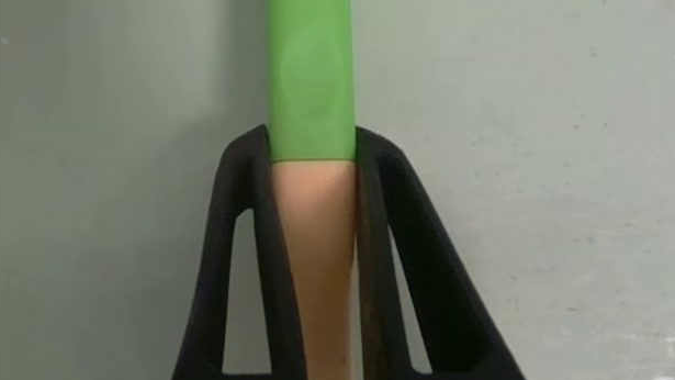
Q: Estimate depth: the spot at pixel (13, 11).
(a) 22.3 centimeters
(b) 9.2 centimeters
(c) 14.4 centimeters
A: (c)
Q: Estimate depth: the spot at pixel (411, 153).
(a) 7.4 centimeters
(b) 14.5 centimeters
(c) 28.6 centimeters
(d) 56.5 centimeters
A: (b)
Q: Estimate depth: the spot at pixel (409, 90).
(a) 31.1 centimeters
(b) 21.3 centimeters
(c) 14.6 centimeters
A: (c)
